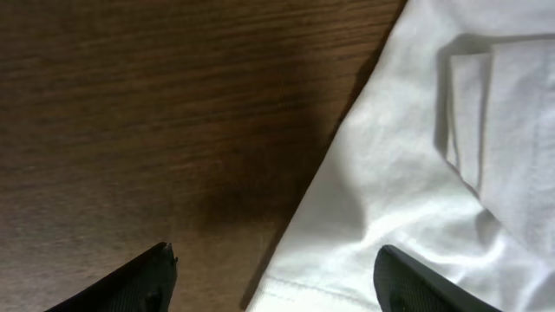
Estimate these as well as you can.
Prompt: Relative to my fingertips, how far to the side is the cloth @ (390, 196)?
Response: 4.4 cm to the right

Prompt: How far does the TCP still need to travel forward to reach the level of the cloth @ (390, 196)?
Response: around 1.9 cm

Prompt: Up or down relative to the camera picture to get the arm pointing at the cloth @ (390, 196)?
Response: up

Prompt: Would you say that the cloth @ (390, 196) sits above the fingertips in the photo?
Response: yes

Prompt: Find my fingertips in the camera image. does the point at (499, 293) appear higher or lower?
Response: lower

